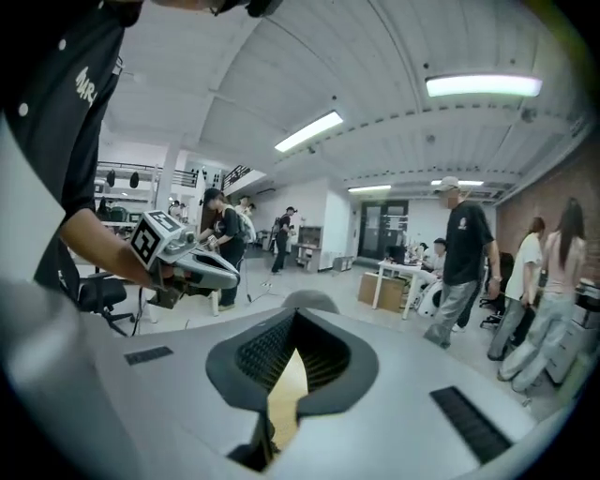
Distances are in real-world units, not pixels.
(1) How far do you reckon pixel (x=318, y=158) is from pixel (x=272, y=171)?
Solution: ~132.7 centimeters.
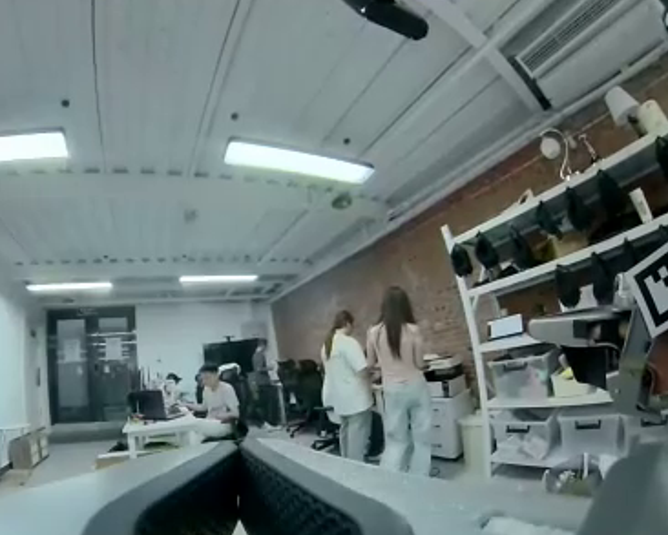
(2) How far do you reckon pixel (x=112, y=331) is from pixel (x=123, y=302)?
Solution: ~61.9 centimeters.
